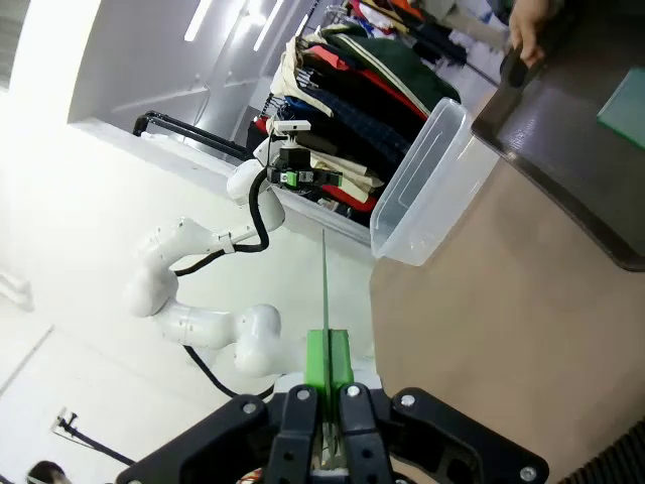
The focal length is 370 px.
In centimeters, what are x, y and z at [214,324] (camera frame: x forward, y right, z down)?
(91.1, -28.6, 19.2)

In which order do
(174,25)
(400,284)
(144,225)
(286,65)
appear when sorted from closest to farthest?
(400,284)
(286,65)
(144,225)
(174,25)

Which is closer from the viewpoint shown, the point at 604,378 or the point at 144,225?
the point at 604,378

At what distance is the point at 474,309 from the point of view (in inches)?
19.34

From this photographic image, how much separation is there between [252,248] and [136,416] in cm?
249.0

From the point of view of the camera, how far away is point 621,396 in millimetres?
212

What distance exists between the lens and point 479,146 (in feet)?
1.84

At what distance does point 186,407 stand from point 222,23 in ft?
12.31

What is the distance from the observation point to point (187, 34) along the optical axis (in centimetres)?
262.5

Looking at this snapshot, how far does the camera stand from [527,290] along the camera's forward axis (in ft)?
1.31

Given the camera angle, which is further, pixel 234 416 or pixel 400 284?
pixel 400 284

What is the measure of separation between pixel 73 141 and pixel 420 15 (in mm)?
2855

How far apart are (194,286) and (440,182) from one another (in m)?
1.91

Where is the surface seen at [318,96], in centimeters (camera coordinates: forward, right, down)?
(167.6, -2.1, -75.7)

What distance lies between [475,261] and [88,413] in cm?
297.2

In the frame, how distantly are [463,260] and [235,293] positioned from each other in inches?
70.34

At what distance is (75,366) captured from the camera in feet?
7.98

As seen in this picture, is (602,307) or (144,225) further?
(144,225)

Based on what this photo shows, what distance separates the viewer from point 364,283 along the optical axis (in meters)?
2.08

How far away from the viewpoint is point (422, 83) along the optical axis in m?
1.54

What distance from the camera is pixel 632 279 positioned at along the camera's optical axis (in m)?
0.25

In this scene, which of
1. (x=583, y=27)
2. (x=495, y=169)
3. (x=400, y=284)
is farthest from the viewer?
(x=400, y=284)

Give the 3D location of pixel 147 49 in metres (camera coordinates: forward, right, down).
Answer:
(2.179, -1.298, -1.484)
